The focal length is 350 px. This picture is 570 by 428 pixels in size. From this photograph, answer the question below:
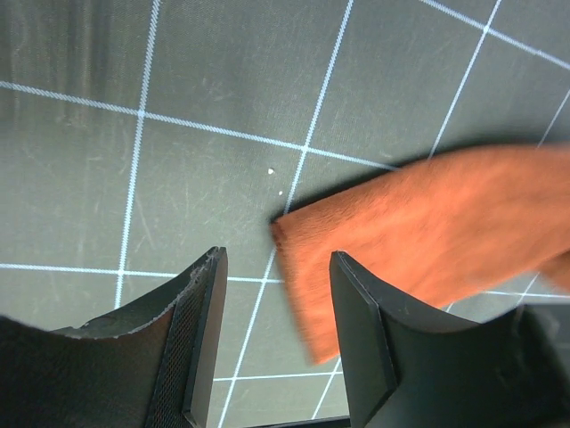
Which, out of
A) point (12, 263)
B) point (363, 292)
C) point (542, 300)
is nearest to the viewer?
point (363, 292)

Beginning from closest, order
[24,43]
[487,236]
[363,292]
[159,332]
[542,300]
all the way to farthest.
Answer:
[159,332] < [363,292] < [24,43] < [487,236] < [542,300]

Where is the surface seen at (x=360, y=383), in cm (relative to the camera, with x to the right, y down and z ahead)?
(2.1, 4.7, 9.7)

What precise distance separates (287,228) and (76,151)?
140 mm

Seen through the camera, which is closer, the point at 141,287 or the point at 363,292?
the point at 363,292

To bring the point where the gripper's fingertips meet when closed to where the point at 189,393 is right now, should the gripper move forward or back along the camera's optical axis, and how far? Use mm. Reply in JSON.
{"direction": "back", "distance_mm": 58}

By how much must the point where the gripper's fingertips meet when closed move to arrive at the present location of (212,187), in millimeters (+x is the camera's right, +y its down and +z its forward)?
(-45, -37, 81)

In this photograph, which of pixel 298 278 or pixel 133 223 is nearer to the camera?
pixel 133 223

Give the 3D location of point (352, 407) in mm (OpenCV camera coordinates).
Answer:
(21, 61, 109)

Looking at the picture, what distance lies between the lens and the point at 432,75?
24.2 centimetres

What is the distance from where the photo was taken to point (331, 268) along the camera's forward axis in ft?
0.466

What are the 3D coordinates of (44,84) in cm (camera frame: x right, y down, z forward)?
(-12.5, -6.8, 17.8)

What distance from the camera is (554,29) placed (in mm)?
255

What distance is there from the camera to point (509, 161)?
281mm

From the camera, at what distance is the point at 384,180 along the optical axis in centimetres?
26.0

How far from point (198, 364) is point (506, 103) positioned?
0.960 ft

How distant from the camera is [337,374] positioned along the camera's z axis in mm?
359

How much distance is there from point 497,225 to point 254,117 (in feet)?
0.778

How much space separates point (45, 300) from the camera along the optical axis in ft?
0.753

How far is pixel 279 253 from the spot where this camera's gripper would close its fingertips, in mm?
120

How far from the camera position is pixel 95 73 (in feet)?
0.600

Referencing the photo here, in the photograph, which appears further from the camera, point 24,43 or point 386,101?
point 386,101

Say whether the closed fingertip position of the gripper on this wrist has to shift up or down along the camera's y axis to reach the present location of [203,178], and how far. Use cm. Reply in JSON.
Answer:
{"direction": "up", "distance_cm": 4.2}

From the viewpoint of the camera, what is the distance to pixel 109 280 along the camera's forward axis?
23.7 centimetres

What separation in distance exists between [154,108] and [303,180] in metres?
0.106

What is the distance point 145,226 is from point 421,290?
24.3 cm

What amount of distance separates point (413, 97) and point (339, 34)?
7.2 cm
